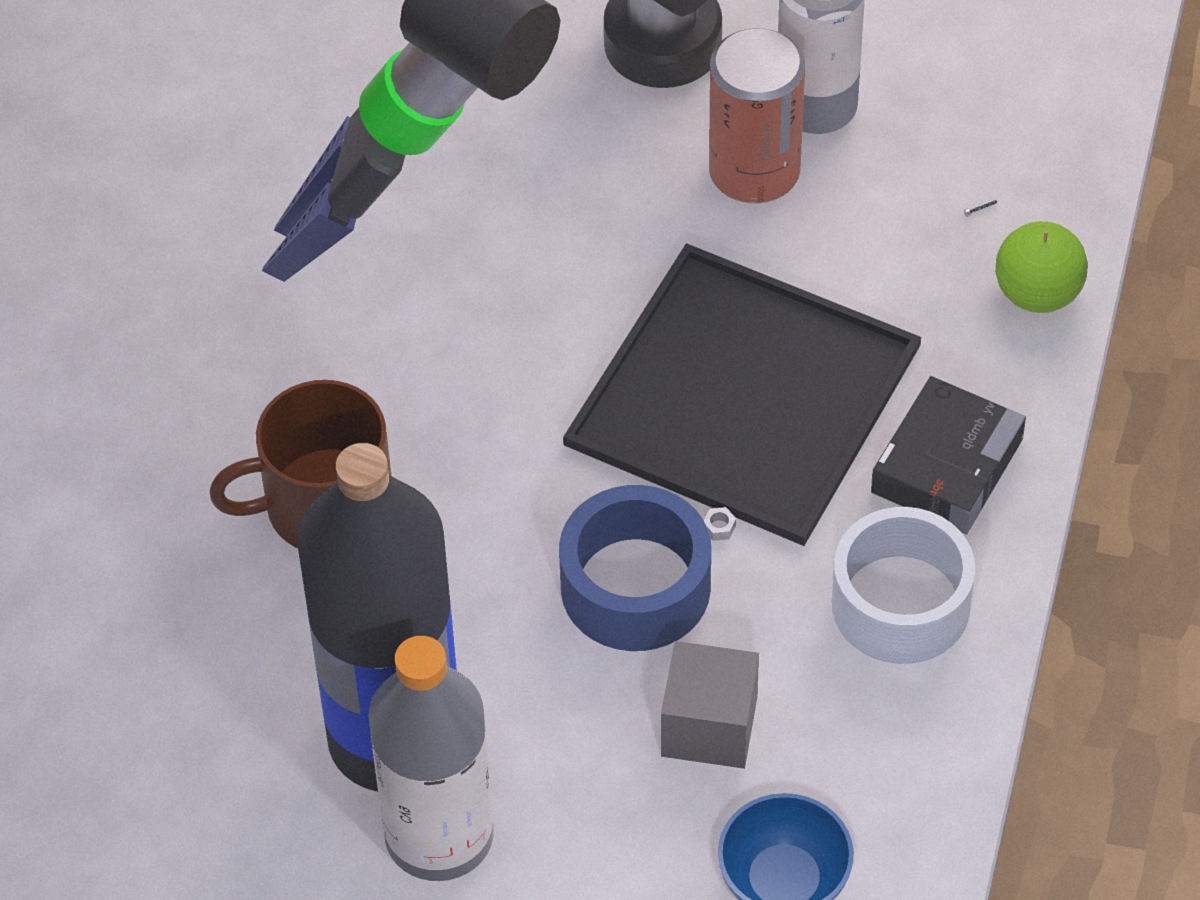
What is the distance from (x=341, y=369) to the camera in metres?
2.58

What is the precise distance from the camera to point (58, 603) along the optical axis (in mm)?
2472

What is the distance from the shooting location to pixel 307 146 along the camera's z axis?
2691 mm

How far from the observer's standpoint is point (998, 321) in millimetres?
2592

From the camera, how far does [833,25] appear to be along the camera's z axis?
2586 millimetres

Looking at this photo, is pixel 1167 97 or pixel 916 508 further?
pixel 1167 97

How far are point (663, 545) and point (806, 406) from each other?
0.489 ft

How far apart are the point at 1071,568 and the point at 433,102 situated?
111.0cm

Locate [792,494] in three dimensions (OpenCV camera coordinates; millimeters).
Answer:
(130, 30, 2509)

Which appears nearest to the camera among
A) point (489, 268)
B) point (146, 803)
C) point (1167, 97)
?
point (146, 803)

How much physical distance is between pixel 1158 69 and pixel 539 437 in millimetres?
555

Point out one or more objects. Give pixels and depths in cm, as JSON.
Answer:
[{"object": "can", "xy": [756, 115], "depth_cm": 256.9}]

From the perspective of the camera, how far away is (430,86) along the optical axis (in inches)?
89.21

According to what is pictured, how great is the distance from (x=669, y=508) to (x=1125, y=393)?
966 millimetres

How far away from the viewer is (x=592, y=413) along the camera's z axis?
2550mm

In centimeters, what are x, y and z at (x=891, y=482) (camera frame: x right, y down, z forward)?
(19.6, 2.2, 248.9)

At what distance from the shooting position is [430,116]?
228.9 centimetres

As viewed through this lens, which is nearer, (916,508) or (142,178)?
(916,508)
